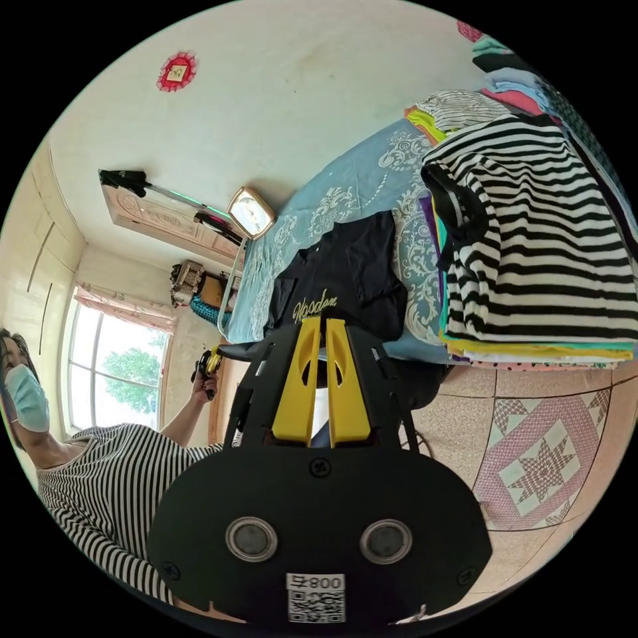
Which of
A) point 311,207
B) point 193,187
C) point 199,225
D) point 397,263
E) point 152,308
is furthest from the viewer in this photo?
point 152,308

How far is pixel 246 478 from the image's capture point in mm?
40

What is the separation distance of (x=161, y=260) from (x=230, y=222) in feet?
6.616

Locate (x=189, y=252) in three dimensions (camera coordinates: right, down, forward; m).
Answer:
(-1.756, -0.962, 2.057)

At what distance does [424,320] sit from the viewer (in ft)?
1.055

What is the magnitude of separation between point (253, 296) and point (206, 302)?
6.338 ft

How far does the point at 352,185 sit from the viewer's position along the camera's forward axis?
2.086 ft

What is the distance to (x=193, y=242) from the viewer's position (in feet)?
6.519

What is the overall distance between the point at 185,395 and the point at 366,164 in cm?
395.3

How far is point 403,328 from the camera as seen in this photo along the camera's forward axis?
35.5 cm

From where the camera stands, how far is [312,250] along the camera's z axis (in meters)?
0.708

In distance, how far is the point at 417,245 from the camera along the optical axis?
373mm

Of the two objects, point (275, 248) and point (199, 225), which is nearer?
point (275, 248)

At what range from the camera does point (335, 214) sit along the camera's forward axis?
0.675m

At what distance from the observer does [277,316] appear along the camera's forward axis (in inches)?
29.33

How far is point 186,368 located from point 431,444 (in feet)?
12.030

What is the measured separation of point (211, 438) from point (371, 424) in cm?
413.6

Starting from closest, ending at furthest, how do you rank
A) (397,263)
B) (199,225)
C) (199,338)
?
(397,263) → (199,225) → (199,338)

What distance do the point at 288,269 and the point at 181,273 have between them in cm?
228.2

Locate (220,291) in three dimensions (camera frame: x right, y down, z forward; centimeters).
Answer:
(-155.6, -50.6, 268.4)

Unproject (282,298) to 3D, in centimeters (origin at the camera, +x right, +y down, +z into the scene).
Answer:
(-15.4, -10.4, 76.9)

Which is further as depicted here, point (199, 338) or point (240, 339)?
point (199, 338)

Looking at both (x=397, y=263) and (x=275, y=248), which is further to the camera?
(x=275, y=248)
